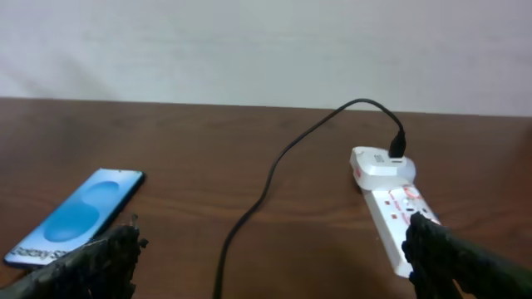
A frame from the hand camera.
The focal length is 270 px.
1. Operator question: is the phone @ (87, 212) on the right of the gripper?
No.
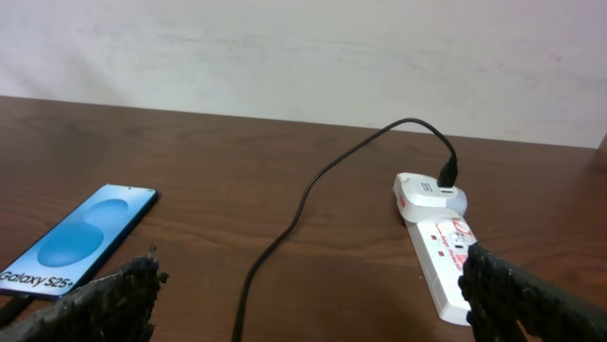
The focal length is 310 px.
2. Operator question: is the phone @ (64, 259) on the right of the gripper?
No.
